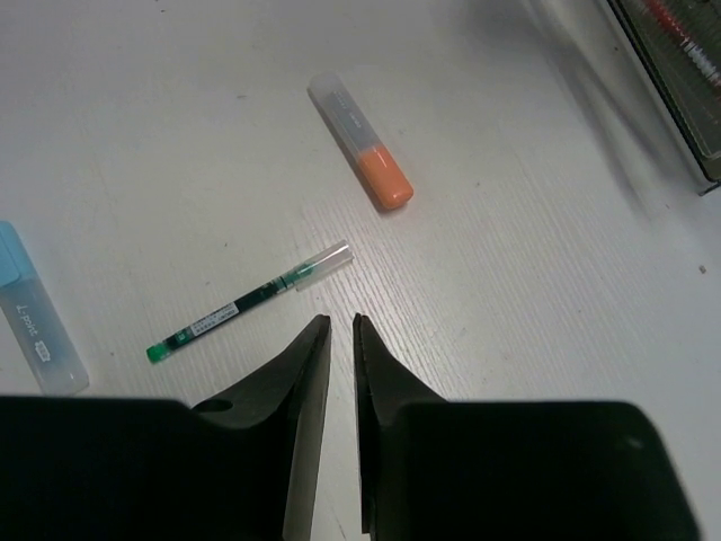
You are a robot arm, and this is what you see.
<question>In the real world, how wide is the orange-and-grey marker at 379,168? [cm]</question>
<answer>2.2 cm</answer>
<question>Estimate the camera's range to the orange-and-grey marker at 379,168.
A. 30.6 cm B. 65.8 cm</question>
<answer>A</answer>
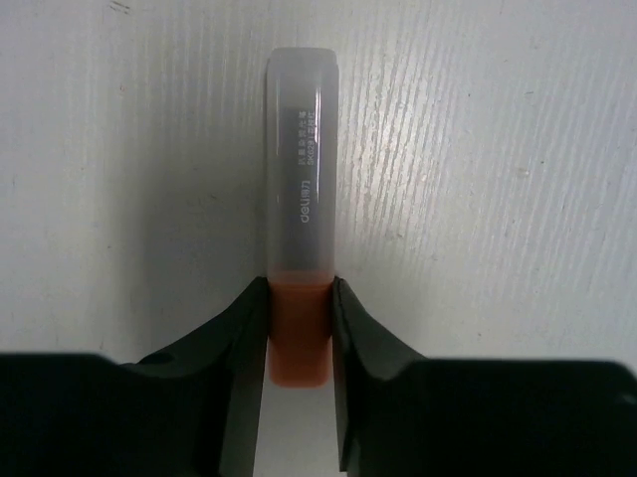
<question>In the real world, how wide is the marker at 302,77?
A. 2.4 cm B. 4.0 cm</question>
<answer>A</answer>
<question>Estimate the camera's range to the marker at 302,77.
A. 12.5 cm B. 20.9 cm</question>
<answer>A</answer>
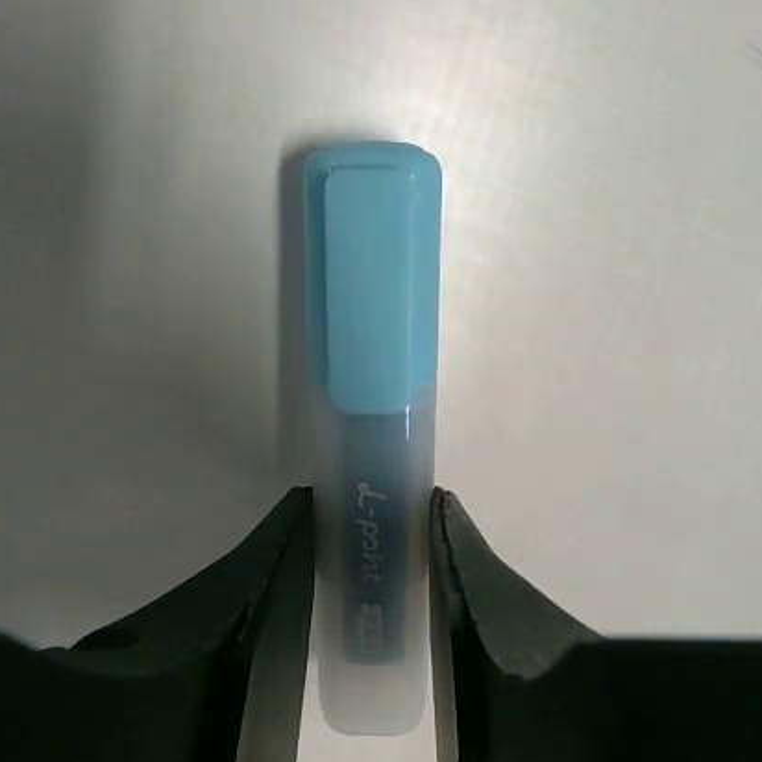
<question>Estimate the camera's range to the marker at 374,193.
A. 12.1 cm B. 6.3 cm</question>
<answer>A</answer>
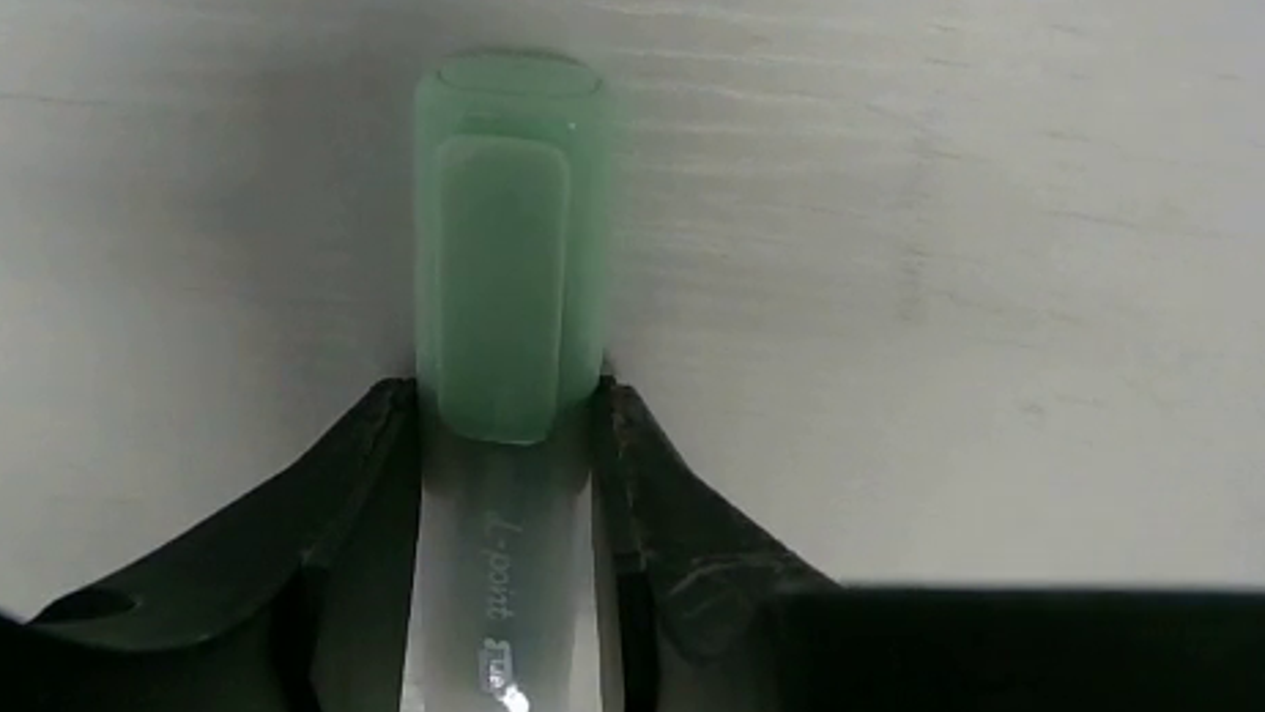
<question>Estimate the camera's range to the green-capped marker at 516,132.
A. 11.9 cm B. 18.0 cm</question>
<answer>A</answer>
